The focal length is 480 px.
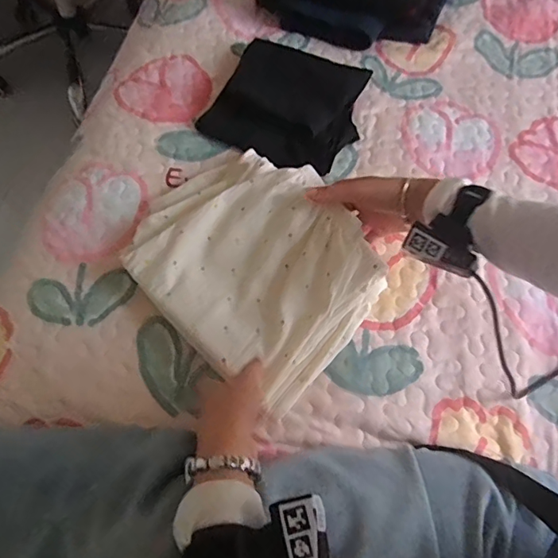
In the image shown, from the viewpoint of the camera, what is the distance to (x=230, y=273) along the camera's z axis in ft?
1.80

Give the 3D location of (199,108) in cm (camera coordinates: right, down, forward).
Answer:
(-11.5, -24.9, 70.7)

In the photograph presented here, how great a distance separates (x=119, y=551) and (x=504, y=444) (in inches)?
15.23

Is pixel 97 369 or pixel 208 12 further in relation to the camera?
pixel 208 12

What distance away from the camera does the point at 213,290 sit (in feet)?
1.77

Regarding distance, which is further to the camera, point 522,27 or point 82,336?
point 522,27

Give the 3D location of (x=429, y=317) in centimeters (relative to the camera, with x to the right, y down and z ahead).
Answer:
(17.6, 4.5, 56.8)

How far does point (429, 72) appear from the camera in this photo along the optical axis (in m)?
0.75

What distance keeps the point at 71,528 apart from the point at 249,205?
14.04 inches

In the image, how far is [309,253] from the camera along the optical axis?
1.752ft

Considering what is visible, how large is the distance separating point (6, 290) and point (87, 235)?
0.11m

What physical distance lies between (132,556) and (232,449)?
16.2cm

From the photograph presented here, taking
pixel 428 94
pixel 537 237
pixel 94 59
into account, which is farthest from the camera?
pixel 94 59

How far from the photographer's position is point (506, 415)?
521 millimetres

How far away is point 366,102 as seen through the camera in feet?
2.35

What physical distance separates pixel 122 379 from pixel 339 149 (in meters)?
0.40

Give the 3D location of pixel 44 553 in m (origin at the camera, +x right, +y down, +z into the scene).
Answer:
(-0.177, 0.207, 0.366)

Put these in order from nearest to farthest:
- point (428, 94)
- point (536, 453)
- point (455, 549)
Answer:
1. point (455, 549)
2. point (536, 453)
3. point (428, 94)

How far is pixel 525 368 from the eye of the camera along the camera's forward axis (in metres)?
0.54

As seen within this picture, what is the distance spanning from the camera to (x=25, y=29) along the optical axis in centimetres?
146.2

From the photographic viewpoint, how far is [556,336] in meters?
0.56

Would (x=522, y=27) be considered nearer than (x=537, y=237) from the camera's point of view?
No

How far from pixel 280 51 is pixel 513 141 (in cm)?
36.3
